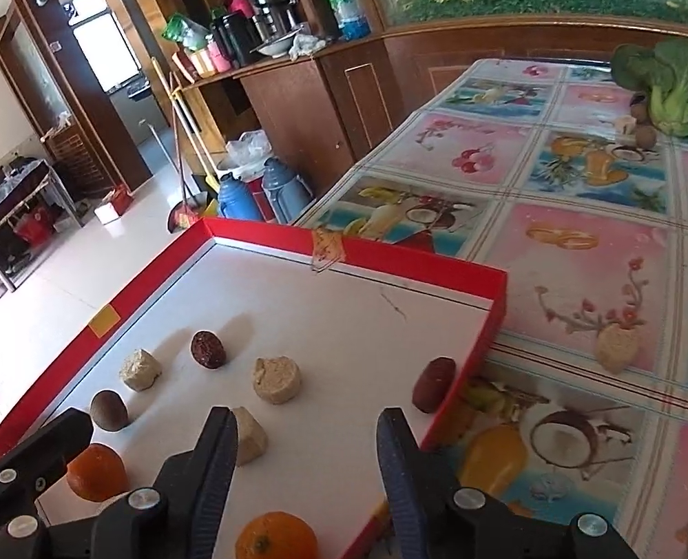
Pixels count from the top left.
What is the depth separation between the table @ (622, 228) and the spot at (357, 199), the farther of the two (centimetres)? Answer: 10.3 centimetres
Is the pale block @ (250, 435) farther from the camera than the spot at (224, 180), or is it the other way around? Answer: the spot at (224, 180)
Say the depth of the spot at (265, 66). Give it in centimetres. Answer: 135.1 centimetres
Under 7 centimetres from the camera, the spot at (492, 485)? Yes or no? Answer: no
